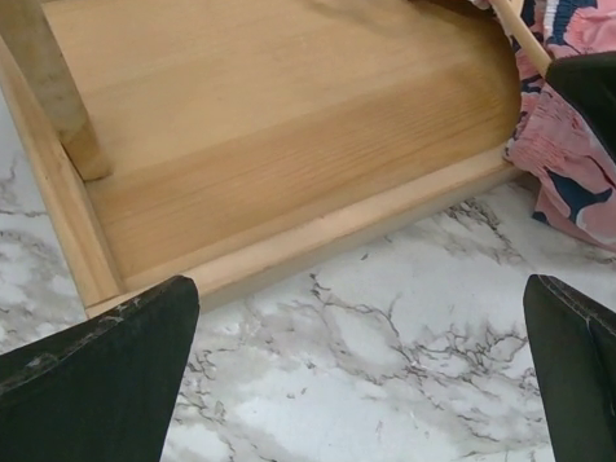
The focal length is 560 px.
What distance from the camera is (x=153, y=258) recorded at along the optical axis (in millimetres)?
335

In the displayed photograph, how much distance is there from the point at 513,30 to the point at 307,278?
21.3 centimetres

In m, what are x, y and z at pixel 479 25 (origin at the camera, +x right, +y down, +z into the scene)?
(0.134, -0.161, 0.418)

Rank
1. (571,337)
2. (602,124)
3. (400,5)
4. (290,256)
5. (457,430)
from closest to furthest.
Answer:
1. (571,337)
2. (602,124)
3. (290,256)
4. (457,430)
5. (400,5)

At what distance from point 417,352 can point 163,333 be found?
0.24m

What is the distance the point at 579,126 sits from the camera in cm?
29.4

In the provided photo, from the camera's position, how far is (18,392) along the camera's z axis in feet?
0.27

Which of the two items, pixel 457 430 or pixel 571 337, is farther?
pixel 457 430

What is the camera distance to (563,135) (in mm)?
299

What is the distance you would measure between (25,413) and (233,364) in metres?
0.25

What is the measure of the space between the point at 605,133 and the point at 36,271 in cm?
30.6

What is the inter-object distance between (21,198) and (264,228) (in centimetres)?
13.6

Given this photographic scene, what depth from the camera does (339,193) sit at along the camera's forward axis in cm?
36.2

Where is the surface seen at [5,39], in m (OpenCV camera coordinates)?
(-0.115, -0.074, 0.232)

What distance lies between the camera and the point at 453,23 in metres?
0.41

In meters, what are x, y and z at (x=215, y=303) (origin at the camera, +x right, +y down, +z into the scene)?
(-0.049, 0.039, 0.316)

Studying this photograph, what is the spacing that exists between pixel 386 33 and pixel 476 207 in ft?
0.48

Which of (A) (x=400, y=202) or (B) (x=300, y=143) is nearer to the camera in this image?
(A) (x=400, y=202)

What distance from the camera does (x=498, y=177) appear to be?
0.35 m

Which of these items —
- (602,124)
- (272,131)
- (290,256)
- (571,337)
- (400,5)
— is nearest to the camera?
(571,337)

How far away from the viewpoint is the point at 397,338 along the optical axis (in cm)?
34.2

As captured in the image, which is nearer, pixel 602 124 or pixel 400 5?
pixel 602 124

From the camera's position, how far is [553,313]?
11.9cm
